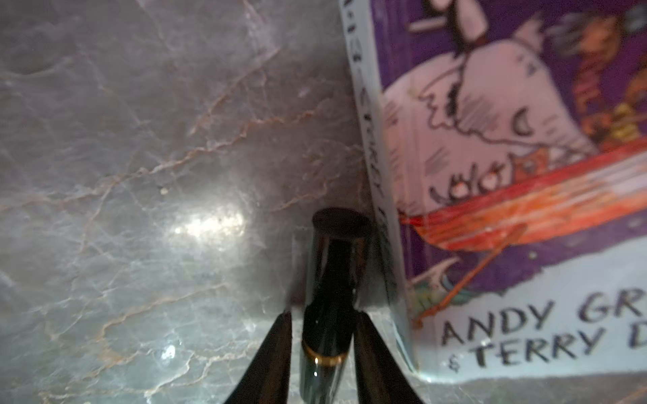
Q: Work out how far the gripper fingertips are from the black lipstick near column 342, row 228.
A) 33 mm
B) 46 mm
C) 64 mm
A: B) 46 mm
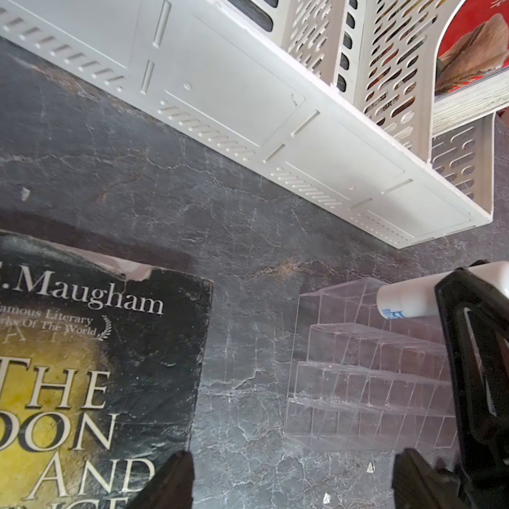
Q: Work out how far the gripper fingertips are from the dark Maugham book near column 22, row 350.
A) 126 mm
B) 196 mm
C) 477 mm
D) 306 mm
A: A) 126 mm
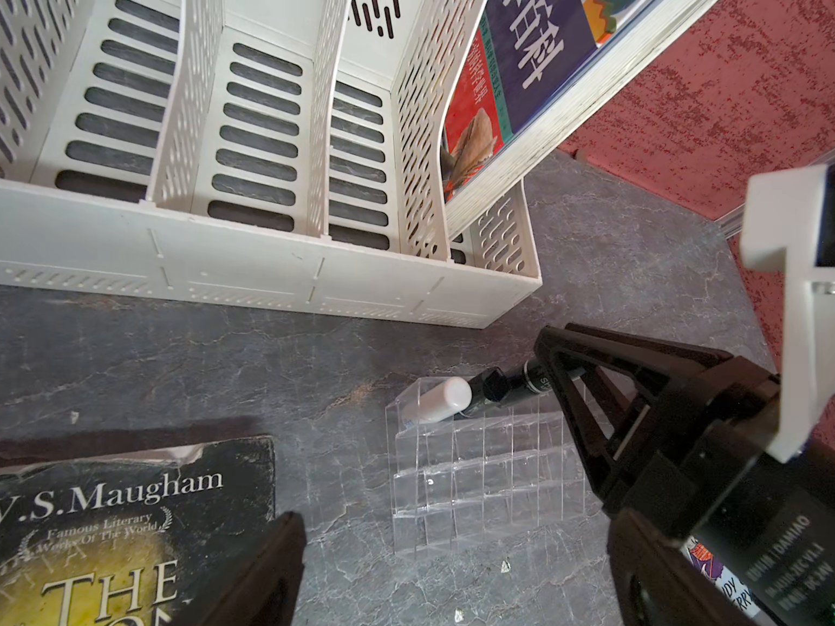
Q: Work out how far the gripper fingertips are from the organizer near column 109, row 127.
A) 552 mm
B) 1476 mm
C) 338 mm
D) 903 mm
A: C) 338 mm
